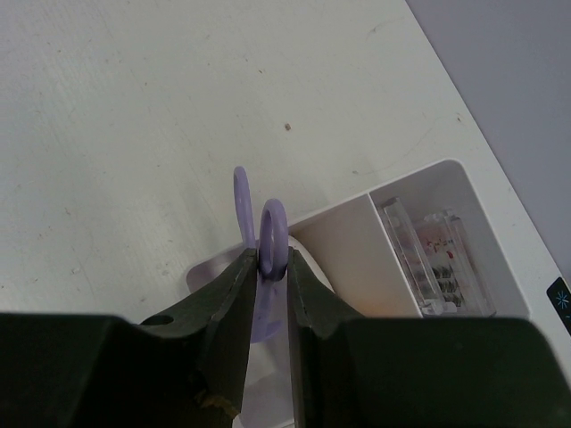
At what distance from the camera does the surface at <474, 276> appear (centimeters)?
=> 19.2 centimeters.
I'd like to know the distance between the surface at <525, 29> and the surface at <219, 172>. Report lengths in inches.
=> 12.1 inches.
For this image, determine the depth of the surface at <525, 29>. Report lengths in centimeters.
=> 31.6 centimeters.
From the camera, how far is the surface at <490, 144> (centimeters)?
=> 39.1 centimeters.
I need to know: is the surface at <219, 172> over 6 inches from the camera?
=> Yes.
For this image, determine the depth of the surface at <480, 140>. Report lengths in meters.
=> 0.388 meters.
